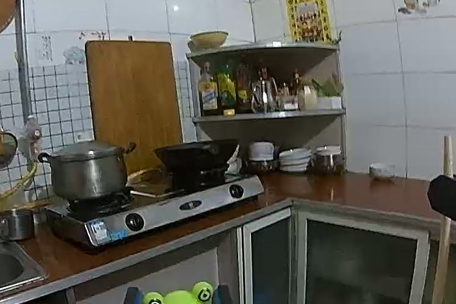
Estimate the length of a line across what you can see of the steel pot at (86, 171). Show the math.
True size ≈ 17.9 cm
Opposite edges: (84, 141), (95, 198)
Size in the image = √((95 - 84)² + (198 - 141)²) = 58 px
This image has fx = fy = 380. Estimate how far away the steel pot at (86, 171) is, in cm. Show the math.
Distance = focal length · true size / size in the image = 380 · 17.9 / 58 = 117.3 cm
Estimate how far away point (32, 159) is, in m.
1.32
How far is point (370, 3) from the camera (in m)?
1.43
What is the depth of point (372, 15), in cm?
144.0
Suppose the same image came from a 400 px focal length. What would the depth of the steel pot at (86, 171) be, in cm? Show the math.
Distance = focal length · true size / size in the image = 400 · 17.9 / 58 = 123.4 cm
